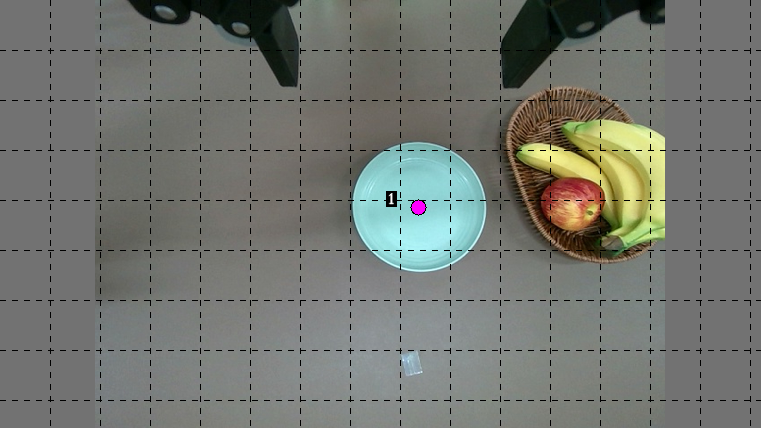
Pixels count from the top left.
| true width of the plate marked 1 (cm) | 19.8 |
